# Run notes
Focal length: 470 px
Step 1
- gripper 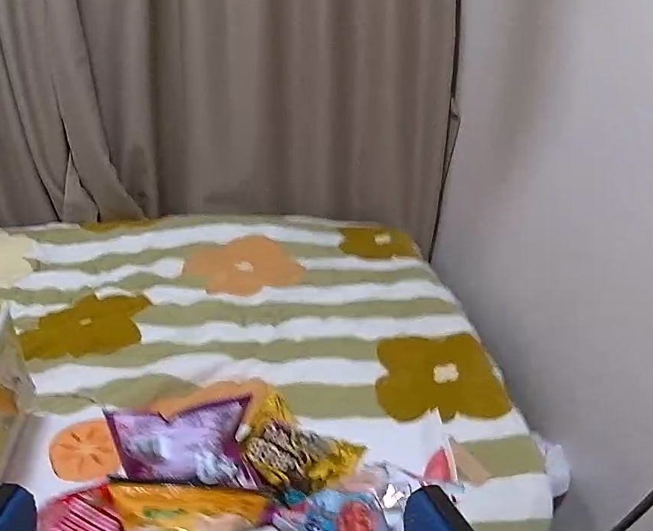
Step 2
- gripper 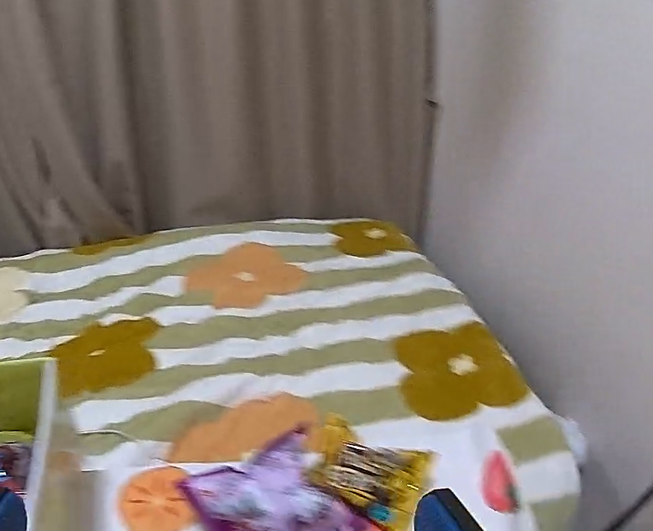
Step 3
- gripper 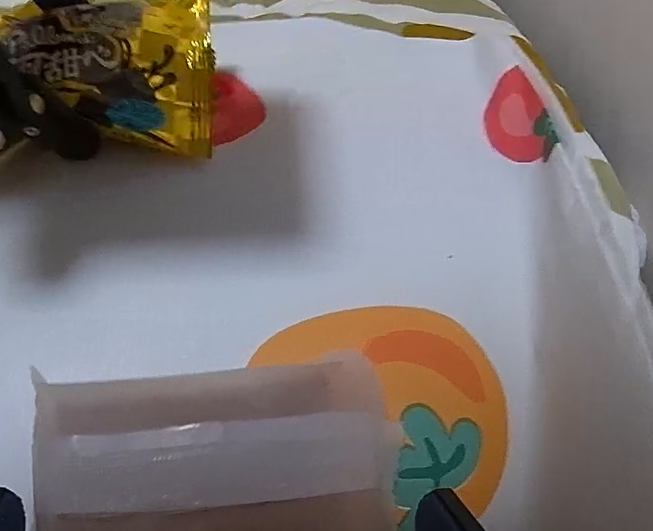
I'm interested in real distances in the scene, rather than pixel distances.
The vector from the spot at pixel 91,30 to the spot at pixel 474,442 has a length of 19 cm.
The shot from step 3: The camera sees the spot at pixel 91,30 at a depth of 15 cm.
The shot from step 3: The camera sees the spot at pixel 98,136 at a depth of 16 cm.
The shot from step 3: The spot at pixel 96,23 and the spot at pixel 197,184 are 8 cm apart.
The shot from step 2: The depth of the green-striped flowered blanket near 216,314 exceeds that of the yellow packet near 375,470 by 52 cm.
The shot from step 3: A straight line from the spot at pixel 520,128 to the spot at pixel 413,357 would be 12 cm long.
